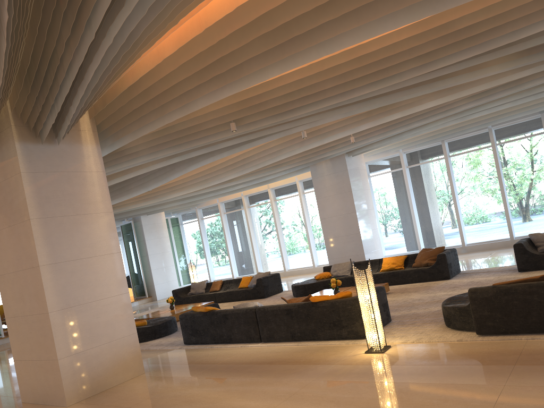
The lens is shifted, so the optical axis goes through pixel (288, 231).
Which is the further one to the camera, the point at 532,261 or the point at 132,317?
the point at 532,261

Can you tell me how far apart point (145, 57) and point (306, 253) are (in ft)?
42.2

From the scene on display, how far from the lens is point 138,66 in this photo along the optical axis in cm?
585

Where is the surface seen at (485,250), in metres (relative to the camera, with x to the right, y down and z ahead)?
(5.88, 0.57, 14.03)

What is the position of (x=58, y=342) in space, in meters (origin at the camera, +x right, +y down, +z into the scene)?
(-3.02, 1.47, 6.19)

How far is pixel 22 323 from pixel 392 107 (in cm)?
739

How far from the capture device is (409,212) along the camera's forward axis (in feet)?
50.9

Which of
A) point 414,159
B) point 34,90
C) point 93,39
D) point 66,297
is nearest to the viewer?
point 93,39

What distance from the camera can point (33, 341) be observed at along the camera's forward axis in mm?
6469

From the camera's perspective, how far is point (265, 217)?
18924 millimetres

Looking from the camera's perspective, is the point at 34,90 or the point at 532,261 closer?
the point at 34,90

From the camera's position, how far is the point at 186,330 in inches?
336

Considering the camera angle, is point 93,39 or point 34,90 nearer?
point 93,39

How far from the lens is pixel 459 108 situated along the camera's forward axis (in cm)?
999

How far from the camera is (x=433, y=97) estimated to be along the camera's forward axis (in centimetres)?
891

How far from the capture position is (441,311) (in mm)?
7296

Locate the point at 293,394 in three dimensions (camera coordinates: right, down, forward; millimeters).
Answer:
(54, 1706, 4923)

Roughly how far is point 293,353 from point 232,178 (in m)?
9.13

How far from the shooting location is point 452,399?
4.01m

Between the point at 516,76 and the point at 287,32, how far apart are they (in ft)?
16.7

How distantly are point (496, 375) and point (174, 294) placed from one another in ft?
39.6

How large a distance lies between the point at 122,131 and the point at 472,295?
5434mm

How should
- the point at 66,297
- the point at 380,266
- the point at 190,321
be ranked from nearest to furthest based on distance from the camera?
the point at 66,297
the point at 190,321
the point at 380,266
